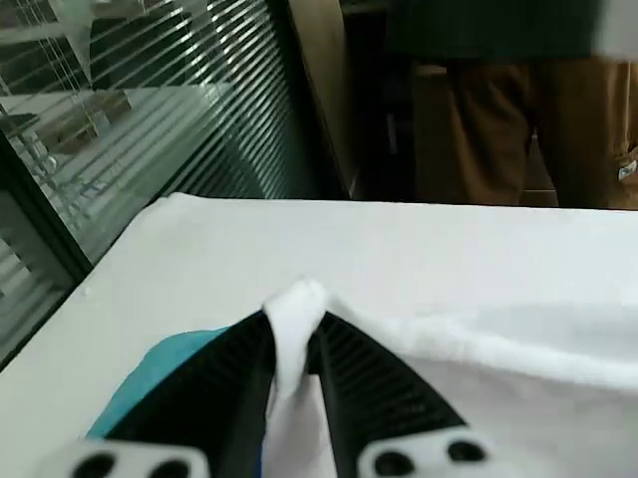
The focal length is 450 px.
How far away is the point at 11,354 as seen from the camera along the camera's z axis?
0.535 m

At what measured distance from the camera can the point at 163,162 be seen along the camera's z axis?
0.860m

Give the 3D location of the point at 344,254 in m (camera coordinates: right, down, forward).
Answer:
(0.032, 0.017, 0.559)

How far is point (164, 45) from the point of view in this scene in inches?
34.03

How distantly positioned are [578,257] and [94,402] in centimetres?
53.5

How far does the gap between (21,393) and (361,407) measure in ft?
1.713

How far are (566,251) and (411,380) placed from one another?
0.486 meters

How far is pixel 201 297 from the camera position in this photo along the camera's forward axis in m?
0.542

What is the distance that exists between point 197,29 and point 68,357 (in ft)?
2.424

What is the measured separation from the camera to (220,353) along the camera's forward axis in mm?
106

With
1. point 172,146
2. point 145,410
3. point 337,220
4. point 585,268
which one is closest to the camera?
point 145,410

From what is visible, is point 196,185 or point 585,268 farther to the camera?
point 196,185

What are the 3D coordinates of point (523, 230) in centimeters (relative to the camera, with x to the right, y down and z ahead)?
(24.6, -1.2, 54.3)

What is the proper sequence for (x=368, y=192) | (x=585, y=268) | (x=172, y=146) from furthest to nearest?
(x=368, y=192) → (x=172, y=146) → (x=585, y=268)

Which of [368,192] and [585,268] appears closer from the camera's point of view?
[585,268]

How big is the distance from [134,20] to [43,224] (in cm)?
41.4

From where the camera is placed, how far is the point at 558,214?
554 millimetres

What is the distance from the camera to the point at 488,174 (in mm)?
1193

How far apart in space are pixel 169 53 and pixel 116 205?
1.110 ft

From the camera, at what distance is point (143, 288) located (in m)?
0.570

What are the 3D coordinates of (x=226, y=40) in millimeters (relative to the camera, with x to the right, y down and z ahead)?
(-217, -475, 1070)

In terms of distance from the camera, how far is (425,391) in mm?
93

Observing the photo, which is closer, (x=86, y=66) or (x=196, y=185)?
(x=86, y=66)
